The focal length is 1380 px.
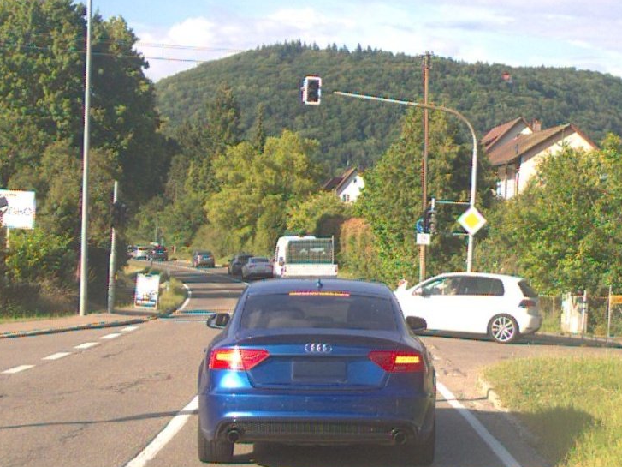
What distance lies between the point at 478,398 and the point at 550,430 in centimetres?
387

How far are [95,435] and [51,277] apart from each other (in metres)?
35.8

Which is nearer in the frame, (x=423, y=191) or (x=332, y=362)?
(x=332, y=362)

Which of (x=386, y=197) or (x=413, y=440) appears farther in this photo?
(x=386, y=197)

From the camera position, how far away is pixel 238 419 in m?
9.59

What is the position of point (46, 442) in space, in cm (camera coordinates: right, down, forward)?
(-228, 173, 1215)

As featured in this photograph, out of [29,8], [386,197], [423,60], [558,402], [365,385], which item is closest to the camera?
[365,385]

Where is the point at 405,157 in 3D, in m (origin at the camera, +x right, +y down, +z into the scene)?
(4.25, -3.26, 61.98)

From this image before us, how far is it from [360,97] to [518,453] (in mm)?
28058

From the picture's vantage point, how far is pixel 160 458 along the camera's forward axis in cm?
1099

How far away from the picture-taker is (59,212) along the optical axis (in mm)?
54747

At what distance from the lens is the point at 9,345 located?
2786 cm

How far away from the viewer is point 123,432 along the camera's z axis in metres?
12.8

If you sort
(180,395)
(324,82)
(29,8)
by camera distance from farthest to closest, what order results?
1. (29,8)
2. (324,82)
3. (180,395)

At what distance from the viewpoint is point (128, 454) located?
36.9 feet

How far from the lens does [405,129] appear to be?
62447mm

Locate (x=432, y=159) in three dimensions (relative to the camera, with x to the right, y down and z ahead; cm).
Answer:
(545, -314, 6180)

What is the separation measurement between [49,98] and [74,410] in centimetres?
6361

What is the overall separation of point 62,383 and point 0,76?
6058 centimetres

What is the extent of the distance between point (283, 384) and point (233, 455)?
32.8 inches

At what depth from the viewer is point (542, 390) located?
1643cm

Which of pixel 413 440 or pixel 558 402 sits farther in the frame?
pixel 558 402

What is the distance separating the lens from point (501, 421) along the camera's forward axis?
554 inches
